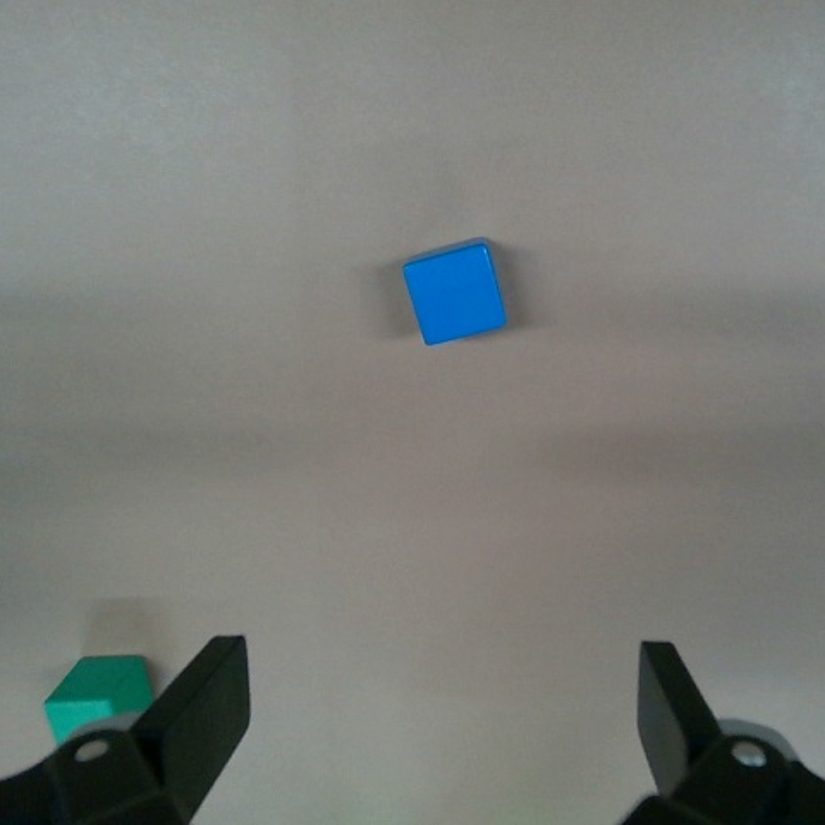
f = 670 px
distance, fingertips to the bright blue cube at pixel (x=456, y=291) = 25.5 centimeters.
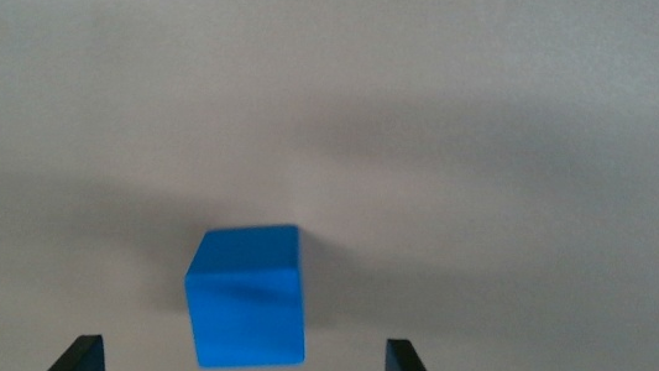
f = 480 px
distance, fingertips to the blue block at pixel (x=244, y=297) = 4.5 centimeters.
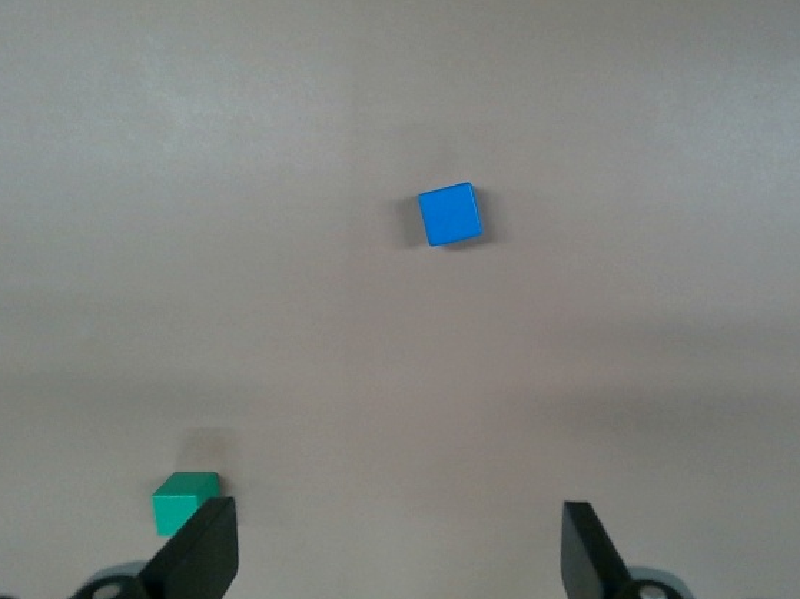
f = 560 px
distance, fingertips to the blue cube at pixel (x=450, y=215) = 37.4 centimeters.
